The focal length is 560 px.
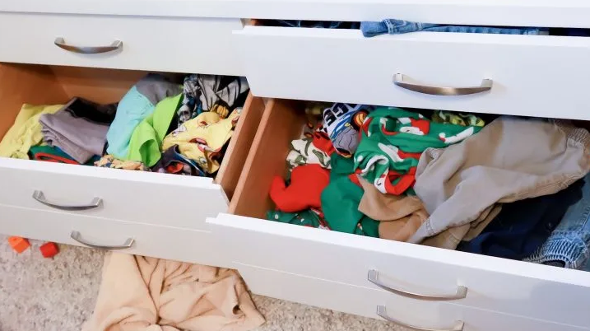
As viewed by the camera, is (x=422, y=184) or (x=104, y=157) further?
(x=104, y=157)

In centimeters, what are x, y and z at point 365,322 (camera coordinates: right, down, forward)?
(13, 29, 105)

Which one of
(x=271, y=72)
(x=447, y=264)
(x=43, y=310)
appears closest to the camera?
(x=447, y=264)

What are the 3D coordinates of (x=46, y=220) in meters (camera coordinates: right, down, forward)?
(-0.47, 0.10, 1.07)

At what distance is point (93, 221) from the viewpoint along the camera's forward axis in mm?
1037

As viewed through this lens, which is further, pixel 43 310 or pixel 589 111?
pixel 43 310

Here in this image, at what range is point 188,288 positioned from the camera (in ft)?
3.66

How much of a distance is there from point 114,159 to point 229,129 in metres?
0.23

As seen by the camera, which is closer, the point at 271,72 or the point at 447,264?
the point at 447,264

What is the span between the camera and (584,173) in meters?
0.80

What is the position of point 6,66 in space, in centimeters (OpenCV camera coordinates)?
(-58, -20, 113)

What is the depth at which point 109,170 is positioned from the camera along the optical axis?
892 millimetres

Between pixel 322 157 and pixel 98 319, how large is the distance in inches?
20.7

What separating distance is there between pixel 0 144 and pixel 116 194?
0.38 meters

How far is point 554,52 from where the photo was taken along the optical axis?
2.18ft

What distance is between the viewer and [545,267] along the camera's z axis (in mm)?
673

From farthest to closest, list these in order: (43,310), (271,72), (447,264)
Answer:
1. (43,310)
2. (271,72)
3. (447,264)

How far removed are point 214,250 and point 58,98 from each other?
582 millimetres

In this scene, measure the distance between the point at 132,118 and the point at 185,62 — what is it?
0.67 feet

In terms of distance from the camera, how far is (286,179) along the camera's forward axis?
3.45 ft

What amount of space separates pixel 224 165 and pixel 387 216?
0.27m

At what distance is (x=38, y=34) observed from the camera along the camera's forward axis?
3.18ft

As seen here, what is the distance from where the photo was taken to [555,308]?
0.72 metres
